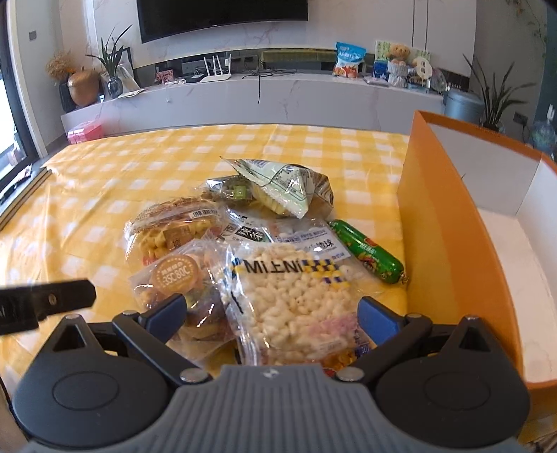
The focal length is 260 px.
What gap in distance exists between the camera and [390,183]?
0.35m

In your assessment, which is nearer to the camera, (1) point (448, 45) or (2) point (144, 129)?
(1) point (448, 45)

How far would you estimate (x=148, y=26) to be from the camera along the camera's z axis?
58.01 inches

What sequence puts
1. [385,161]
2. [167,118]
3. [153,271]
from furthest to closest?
[167,118] → [385,161] → [153,271]

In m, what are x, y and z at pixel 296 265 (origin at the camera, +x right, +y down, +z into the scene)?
(0.011, 0.024, 0.167)

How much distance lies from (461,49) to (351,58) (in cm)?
85.9

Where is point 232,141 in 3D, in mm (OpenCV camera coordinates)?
(-83, -155, 469)

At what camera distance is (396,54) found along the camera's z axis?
137.7 centimetres

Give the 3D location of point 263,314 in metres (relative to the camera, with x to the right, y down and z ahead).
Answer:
(-0.008, 0.048, 0.143)

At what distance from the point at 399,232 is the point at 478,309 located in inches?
7.41

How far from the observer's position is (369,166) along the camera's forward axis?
387mm

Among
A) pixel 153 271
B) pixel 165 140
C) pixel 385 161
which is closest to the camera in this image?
pixel 153 271

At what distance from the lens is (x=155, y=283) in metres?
0.17

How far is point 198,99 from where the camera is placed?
1674mm

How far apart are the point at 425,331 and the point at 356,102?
1686mm

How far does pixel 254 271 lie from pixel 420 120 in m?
0.24

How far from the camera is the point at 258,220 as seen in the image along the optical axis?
0.880 feet

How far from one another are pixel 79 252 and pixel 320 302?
11.63 inches

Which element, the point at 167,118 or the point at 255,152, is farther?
the point at 167,118

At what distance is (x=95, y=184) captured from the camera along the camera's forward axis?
39.4 centimetres

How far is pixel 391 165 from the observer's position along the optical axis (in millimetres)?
391

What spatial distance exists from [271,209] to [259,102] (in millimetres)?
1567

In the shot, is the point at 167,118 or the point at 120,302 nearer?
the point at 120,302
